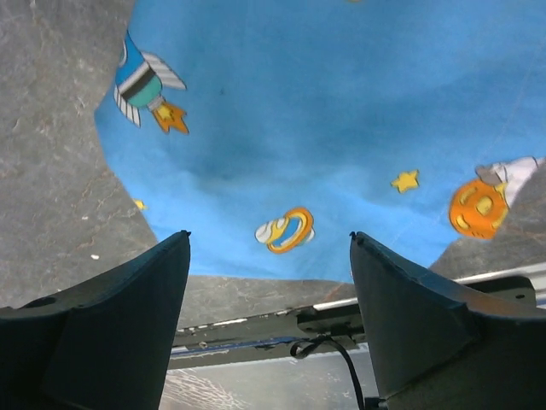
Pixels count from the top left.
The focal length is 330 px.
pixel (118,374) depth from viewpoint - 8.1 centimetres
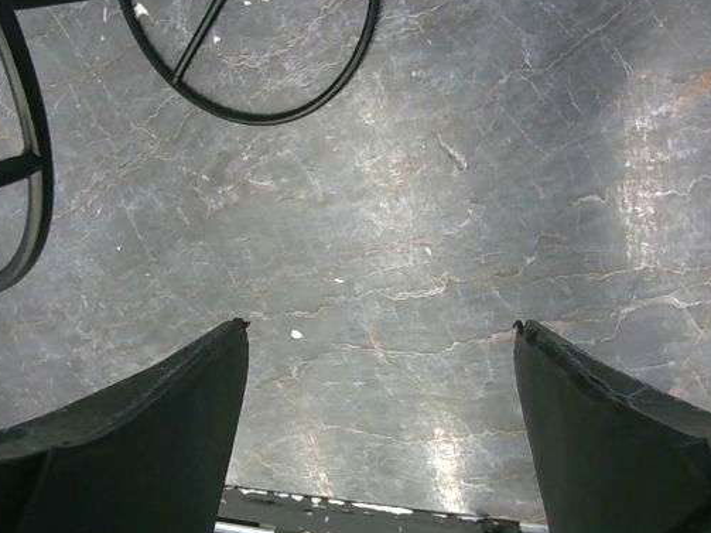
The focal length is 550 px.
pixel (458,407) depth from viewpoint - 34.0 centimetres
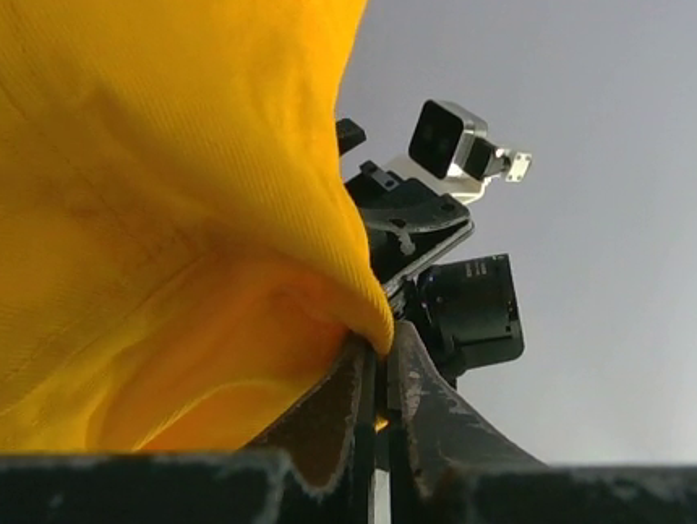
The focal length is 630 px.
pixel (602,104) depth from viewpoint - 64.0 centimetres
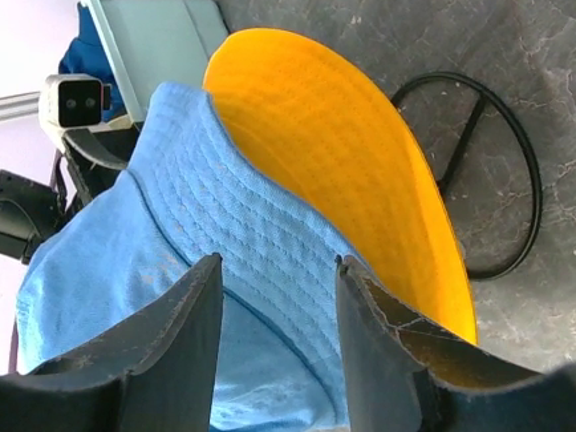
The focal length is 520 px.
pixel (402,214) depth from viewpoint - 22.8 centimetres
